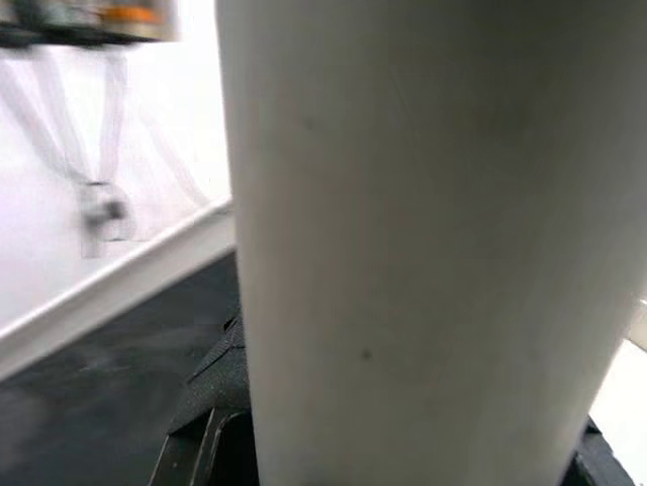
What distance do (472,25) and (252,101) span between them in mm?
22

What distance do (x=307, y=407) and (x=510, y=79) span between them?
45mm

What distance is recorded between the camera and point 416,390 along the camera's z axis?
0.158ft

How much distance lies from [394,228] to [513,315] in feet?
0.06

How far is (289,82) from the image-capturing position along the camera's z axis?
0.04 m

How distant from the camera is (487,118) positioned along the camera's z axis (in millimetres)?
36

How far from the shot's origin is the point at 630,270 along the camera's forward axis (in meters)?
0.05

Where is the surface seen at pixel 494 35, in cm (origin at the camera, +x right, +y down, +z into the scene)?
(1.5, -1.7, 3.4)

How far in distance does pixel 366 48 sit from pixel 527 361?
3.9 cm

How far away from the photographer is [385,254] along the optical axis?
42 mm

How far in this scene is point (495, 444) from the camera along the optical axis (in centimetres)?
5.3

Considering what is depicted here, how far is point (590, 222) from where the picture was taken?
4.1 centimetres

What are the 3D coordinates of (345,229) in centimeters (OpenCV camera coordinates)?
(0.3, -0.1, 4.2)

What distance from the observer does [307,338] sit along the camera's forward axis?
0.161 feet

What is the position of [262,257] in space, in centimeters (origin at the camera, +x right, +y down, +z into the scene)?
(-0.7, 0.2, 4.9)

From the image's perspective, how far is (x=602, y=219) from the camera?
0.04 m

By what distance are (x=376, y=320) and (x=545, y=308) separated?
1.9cm
